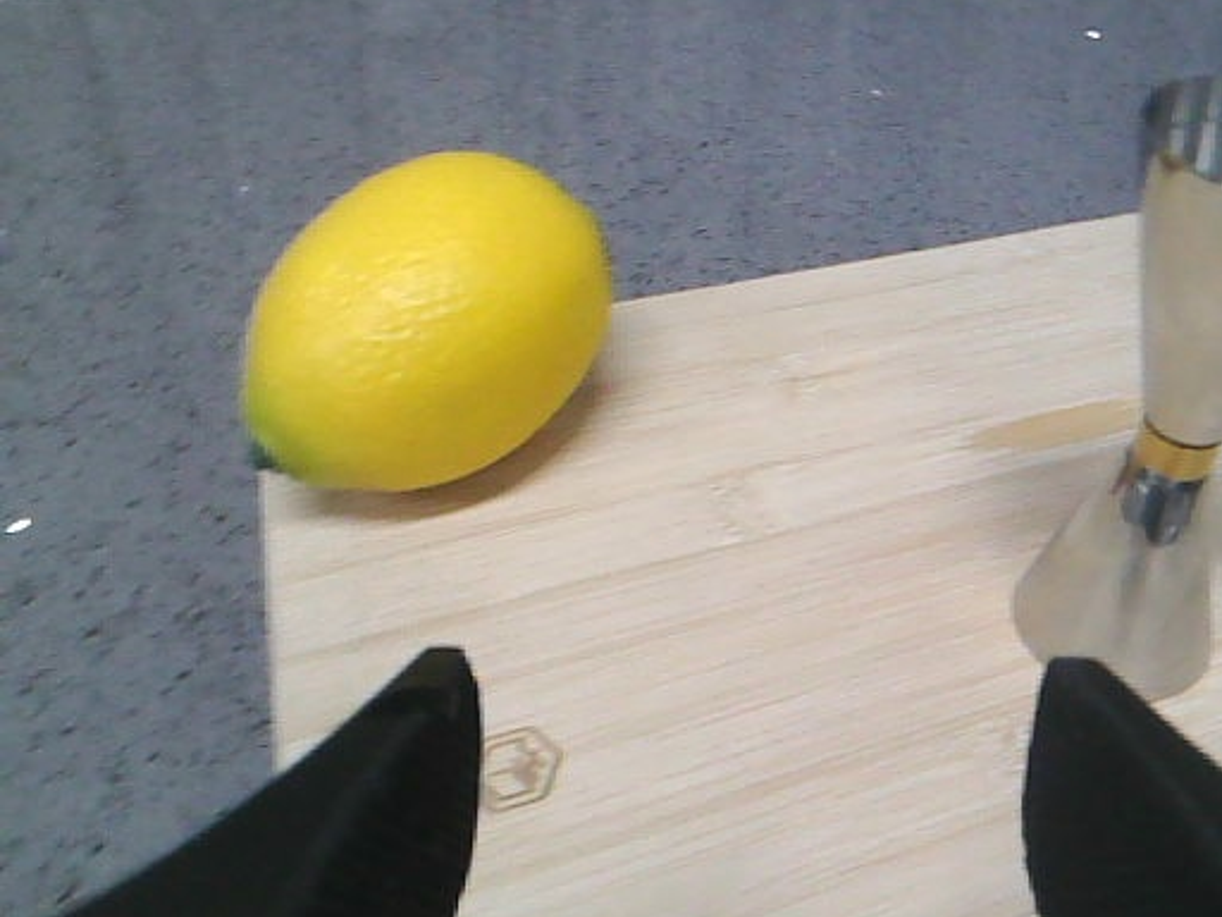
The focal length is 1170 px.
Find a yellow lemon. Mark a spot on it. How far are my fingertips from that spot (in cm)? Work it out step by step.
Where the fingertips would meet: at (761, 733), depth ≈ 11.6 cm
Yellow lemon: at (433, 316), depth ≈ 23.8 cm
Forward = object depth - fingertip depth = 23.8 - 11.6 = 12.2 cm
Right of the fingertips ≈ -6.6 cm
Down from the fingertips ≈ -5.0 cm
Straight-line distance = sqrt(forward^2 + right^2 + down^2) = sqrt(12.2^2 + (-6.6)^2 + (-5.0)^2) = 14.7 cm
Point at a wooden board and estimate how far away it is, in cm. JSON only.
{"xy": [729, 591], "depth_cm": 25.4}
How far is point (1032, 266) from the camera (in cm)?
36.1
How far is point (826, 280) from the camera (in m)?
0.348
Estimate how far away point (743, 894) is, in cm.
20.2
